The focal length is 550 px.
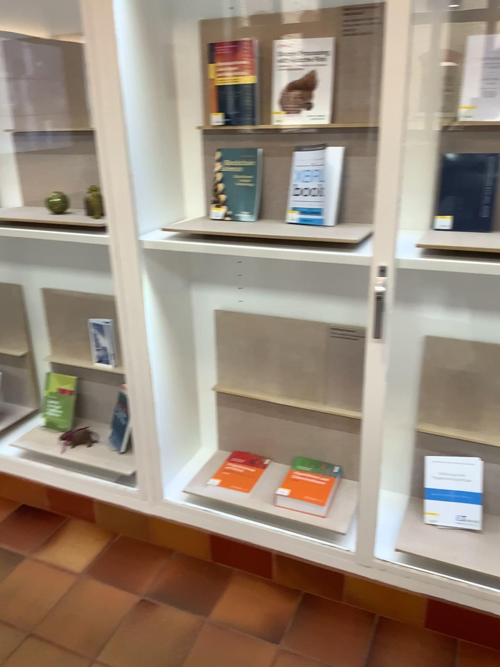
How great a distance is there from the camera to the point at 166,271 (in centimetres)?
206

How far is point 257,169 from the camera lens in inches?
70.1

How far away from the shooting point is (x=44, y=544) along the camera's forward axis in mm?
2076

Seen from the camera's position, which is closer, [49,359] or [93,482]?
[93,482]

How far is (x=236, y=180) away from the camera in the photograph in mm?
1796

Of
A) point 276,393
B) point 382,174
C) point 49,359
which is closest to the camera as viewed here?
point 382,174

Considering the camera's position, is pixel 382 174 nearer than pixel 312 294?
Yes

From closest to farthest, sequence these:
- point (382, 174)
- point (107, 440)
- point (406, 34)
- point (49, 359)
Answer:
point (406, 34)
point (382, 174)
point (107, 440)
point (49, 359)

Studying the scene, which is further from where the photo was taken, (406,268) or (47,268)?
(47,268)

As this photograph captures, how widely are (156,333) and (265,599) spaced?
0.95m

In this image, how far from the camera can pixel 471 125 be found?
150 cm

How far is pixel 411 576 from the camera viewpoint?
5.54ft

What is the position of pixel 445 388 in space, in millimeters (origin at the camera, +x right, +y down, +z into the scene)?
(643, 203, 1812)

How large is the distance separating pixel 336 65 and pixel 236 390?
1167 mm

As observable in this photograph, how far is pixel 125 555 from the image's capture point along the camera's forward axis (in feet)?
6.64

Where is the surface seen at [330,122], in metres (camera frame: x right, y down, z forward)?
(0.24, -0.60, 1.64)

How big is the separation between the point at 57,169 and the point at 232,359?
0.96 m

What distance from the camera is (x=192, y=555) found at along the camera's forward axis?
2.01 m

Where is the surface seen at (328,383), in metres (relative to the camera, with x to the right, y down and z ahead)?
(0.28, 0.20, 1.96)

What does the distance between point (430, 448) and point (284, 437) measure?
53 cm

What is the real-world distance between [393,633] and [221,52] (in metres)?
1.86

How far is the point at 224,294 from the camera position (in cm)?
204

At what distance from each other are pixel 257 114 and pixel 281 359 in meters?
0.84
